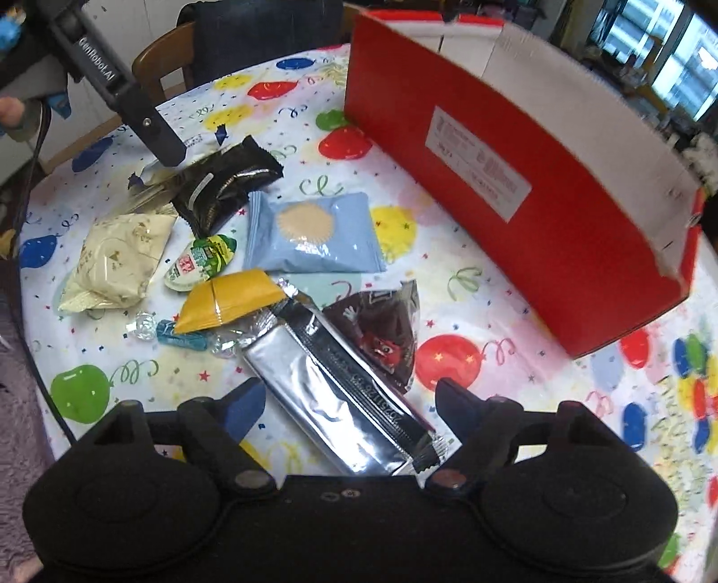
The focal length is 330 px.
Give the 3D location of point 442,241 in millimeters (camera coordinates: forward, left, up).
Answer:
(223, -62, 44)

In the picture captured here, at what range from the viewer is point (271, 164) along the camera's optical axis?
0.676 feet

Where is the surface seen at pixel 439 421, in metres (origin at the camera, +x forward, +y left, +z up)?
(0.175, -0.049, -0.065)

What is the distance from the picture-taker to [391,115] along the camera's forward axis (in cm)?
22.2

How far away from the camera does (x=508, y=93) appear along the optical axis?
30.7 cm

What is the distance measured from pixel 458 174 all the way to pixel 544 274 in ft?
0.280

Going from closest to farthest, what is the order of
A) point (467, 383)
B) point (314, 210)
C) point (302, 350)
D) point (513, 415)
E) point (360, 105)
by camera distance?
point (513, 415) < point (302, 350) < point (467, 383) < point (314, 210) < point (360, 105)

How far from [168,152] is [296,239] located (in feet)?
0.336

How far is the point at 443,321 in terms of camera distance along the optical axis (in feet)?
0.654

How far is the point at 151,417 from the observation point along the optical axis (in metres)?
0.078

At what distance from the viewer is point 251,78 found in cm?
30.4

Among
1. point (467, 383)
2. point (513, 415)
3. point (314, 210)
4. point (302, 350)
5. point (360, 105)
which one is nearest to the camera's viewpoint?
point (513, 415)

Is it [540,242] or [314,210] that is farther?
[314,210]

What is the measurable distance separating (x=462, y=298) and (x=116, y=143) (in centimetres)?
35.0

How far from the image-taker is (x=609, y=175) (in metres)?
0.258

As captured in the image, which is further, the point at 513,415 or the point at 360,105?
the point at 360,105

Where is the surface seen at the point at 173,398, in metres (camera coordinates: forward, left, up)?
(0.164, 0.101, -0.053)

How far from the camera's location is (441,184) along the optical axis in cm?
22.3

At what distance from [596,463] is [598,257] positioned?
13.1 centimetres

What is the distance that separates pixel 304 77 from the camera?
304 mm

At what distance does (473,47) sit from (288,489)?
0.402m

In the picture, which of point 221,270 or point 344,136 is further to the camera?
point 344,136

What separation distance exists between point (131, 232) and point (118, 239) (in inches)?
0.43
